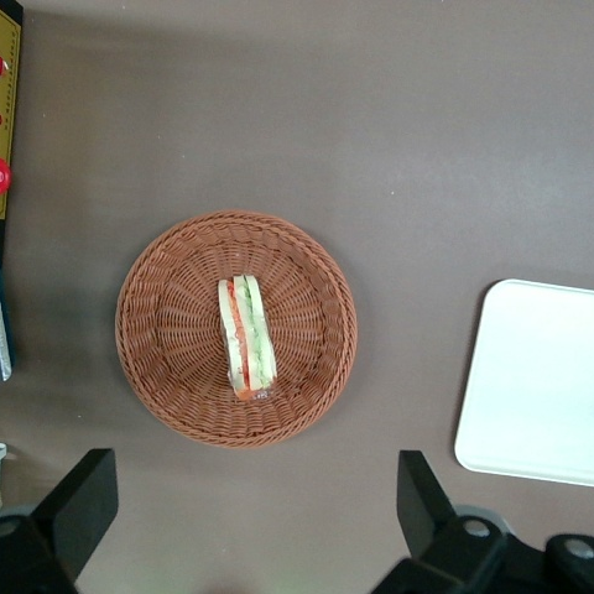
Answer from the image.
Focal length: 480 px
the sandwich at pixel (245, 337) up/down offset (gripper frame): Down 0.048 m.
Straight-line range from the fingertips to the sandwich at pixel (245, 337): 0.378 m.
